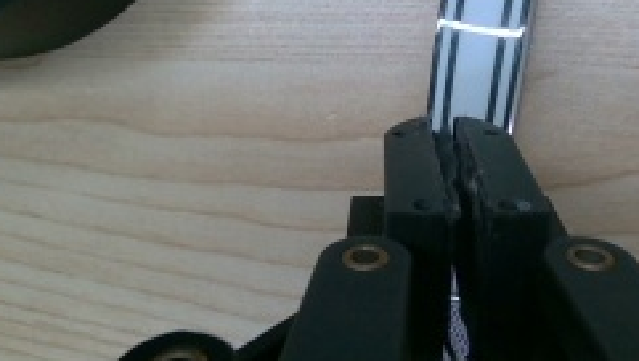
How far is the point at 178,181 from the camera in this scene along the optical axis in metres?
0.154

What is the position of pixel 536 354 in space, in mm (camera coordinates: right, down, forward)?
(30, 24, 77)

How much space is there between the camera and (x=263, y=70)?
0.469 ft

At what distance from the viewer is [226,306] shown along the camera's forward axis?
0.152 meters

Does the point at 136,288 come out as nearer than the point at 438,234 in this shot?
No

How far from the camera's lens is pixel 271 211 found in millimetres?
145

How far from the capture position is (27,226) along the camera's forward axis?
173 millimetres

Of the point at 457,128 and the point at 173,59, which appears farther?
the point at 173,59

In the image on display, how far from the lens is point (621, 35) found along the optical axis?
112 mm

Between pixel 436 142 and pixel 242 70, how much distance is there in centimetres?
6.3

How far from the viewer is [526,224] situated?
72 mm

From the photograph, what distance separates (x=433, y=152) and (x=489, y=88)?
1.5 centimetres

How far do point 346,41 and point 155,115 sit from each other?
5.5 centimetres

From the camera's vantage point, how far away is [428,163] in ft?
0.285

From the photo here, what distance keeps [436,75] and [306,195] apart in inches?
2.12

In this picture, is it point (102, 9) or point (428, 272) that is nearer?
point (428, 272)

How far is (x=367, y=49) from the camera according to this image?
0.436ft

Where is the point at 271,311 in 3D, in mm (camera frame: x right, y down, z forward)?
(-11, 32, 147)

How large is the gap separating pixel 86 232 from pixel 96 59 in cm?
4.6

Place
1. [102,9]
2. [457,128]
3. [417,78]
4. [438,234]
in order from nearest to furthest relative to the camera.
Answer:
[438,234] < [457,128] < [417,78] < [102,9]

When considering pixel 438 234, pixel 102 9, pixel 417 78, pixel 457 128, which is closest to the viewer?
pixel 438 234

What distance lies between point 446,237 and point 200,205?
9.0 cm

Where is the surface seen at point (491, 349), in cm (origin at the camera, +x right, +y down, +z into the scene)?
(2.4, 2.3, 7.9)
